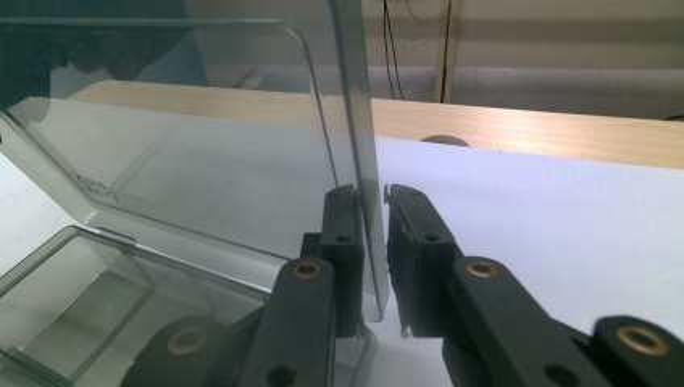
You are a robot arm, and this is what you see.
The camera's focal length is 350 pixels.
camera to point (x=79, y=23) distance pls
Somewhere near 10.1 centimetres.
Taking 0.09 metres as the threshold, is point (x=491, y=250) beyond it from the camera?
yes
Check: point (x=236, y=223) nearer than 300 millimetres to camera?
yes
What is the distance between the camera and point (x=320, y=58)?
Depth: 7.4 centimetres.
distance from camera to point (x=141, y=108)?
That's 13.4 centimetres.
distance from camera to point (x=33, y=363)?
The depth is 19.1 centimetres.
